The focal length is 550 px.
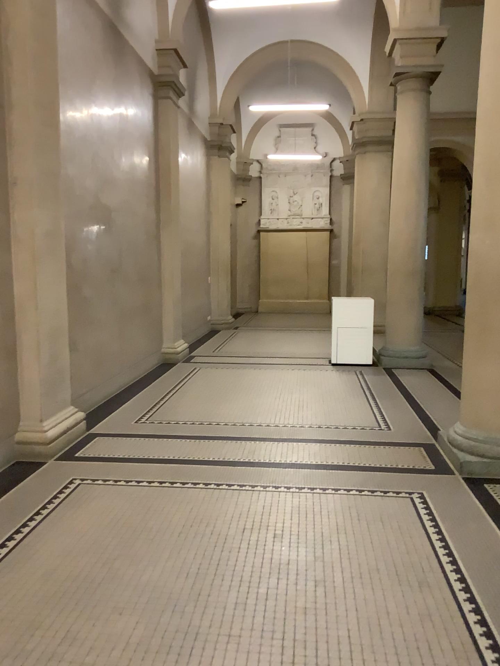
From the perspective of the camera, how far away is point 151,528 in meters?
3.14

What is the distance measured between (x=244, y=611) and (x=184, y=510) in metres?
1.06

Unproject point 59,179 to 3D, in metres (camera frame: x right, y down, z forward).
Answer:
(-1.57, -1.24, 4.52)

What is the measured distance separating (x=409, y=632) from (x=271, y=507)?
1.27 m

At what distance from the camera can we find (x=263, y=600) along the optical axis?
97.2 inches

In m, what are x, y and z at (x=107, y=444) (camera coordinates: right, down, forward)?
(-1.19, 0.94, 4.55)

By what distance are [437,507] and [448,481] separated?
0.46m

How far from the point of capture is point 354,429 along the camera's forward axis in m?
4.86

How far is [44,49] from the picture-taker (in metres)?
4.27

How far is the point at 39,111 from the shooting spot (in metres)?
4.25

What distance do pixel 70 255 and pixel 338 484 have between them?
115 inches

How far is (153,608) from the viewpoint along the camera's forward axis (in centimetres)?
241

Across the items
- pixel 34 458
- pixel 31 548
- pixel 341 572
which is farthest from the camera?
pixel 34 458

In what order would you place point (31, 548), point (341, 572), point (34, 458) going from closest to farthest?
point (341, 572) < point (31, 548) < point (34, 458)

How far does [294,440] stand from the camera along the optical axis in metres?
4.66

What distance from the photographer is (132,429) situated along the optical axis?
4918 millimetres

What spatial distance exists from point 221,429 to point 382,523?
2.00 meters

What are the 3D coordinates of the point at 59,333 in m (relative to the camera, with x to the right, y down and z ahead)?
(-1.60, 0.02, 4.63)

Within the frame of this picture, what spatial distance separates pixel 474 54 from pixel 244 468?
3482mm

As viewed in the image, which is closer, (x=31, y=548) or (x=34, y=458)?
(x=31, y=548)

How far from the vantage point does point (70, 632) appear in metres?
2.27

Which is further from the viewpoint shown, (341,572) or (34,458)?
(34,458)
